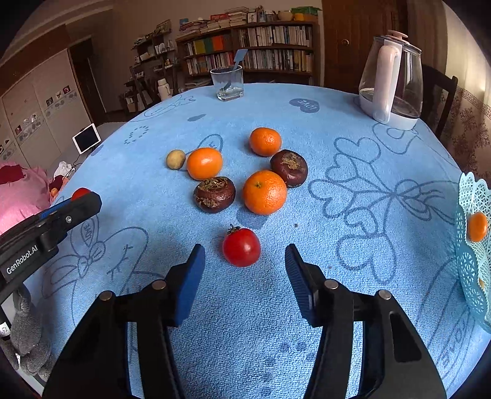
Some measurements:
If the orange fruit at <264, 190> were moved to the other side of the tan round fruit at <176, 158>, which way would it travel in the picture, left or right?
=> Left
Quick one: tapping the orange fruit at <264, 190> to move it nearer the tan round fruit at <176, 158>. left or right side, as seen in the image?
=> Right
